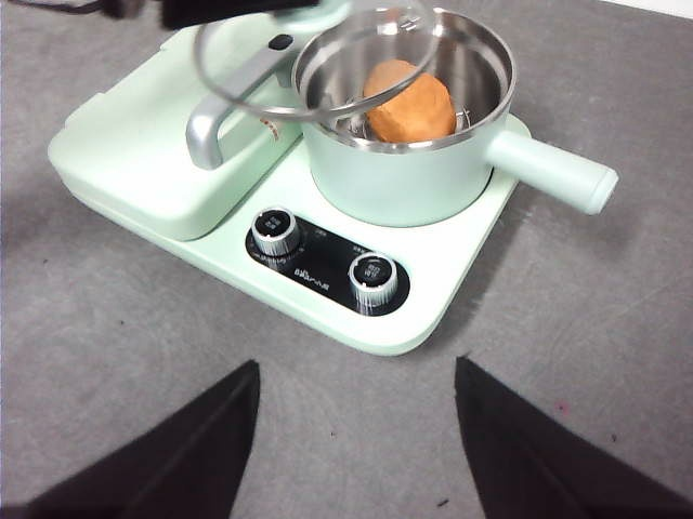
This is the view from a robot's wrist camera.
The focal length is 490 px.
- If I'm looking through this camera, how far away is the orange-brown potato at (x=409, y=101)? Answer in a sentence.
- The camera is 0.335 m from the orange-brown potato at (x=409, y=101).
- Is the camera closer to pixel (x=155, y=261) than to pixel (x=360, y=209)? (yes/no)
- No
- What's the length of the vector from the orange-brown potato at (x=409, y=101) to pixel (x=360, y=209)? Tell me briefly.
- Around 0.086 m.
